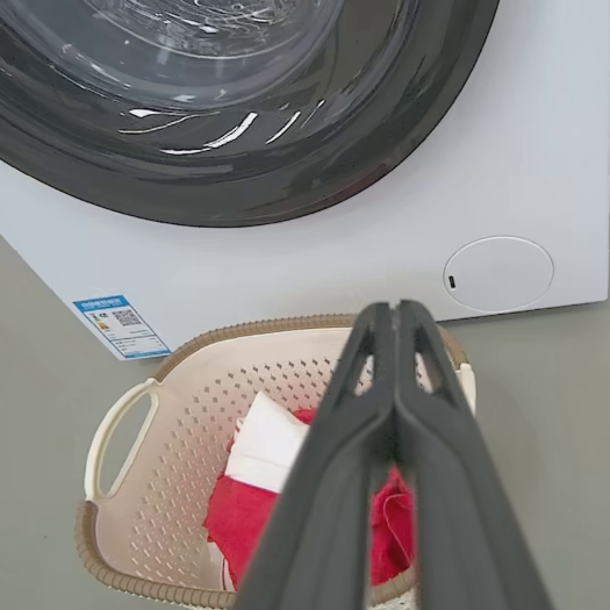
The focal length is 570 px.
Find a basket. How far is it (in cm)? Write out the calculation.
Location: (140, 522)
Edges: (132, 592), (248, 323)
Span in pixels = sqrt((248 - 132)^2 + (592 - 323)^2) = 293 px
True span: about 24.8 cm
Depth = focal length * true span / span in pixels = 570 * 24.8 / 293 = 48.2 cm
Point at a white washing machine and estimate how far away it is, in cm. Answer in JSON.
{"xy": [238, 11], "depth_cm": 46.4}
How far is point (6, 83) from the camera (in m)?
0.469
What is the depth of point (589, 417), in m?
0.566
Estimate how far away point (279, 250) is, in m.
0.608
